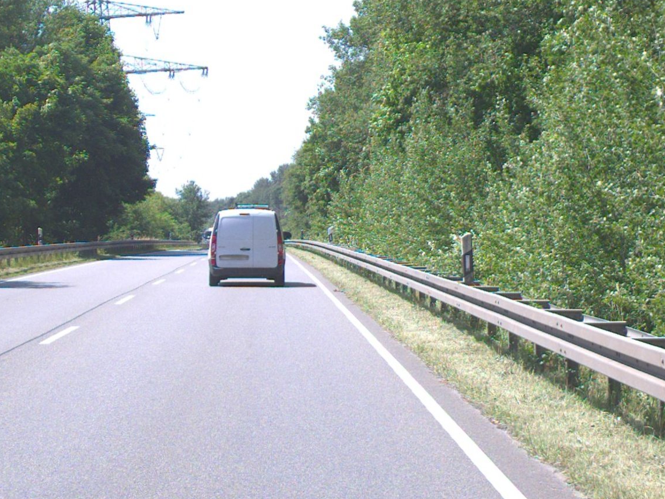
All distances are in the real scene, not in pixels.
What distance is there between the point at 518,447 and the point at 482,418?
1.91m

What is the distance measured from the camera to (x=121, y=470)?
470 inches

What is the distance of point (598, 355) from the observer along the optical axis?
14081 mm

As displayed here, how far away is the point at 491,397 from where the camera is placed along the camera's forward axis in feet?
54.0

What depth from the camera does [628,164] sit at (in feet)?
81.9

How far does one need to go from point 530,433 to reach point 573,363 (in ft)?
10.3

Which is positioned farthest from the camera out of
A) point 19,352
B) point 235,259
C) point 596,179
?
point 235,259

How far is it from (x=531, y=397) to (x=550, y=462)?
353 centimetres

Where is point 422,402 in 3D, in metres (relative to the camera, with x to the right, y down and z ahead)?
(0.74, 1.25, 16.46)

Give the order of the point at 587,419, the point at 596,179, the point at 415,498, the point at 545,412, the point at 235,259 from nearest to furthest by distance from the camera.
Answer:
the point at 415,498 < the point at 587,419 < the point at 545,412 < the point at 596,179 < the point at 235,259

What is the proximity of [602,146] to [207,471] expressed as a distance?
15188mm

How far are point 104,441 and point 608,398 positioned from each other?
405 centimetres

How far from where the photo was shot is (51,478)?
11502mm

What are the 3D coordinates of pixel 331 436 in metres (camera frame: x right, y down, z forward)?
(-0.01, 1.30, 14.05)

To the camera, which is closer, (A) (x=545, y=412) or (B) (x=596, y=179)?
(A) (x=545, y=412)

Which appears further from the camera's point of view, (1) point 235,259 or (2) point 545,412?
(1) point 235,259

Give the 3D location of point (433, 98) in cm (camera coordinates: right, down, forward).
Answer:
(287, -425, 5679)

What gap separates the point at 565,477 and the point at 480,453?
3.97ft

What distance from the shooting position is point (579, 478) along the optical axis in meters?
11.7

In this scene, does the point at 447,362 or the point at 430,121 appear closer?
the point at 447,362

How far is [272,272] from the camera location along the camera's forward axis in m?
44.5

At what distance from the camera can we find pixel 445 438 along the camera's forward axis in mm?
13755

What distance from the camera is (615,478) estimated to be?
445 inches
